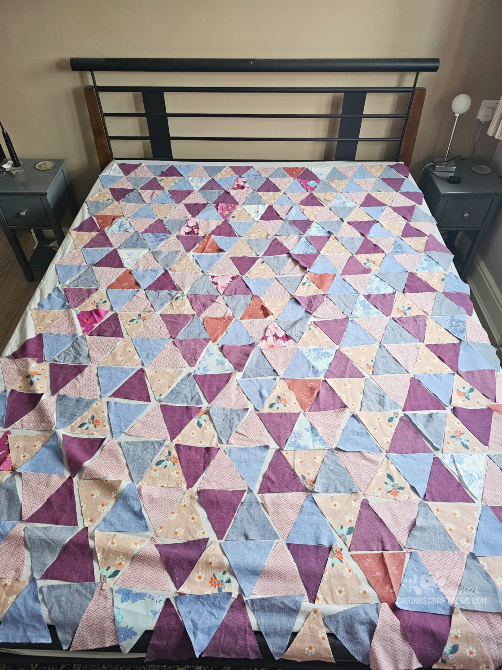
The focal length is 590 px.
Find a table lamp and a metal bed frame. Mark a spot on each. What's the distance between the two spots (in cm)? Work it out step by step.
Table lamp: at (458, 110), depth ≈ 253.1 cm
Metal bed frame: at (325, 66), depth ≈ 252.8 cm
Offset in the image plane ≈ 60.0 cm
Depth offset = 253.1 - 252.8 = 0.3 cm
Straight-line distance = sqrt(offset in the image plane^2 + depth offset^2) = sqrt(60.0^2 + 0.3^2) = 60.0 cm
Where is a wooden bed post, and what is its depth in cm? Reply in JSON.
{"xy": [97, 127], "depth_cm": 270.5}
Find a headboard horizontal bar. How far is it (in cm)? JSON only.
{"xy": [257, 64], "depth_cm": 254.3}
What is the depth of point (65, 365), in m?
1.91
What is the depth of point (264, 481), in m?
1.64
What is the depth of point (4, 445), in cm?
171.9
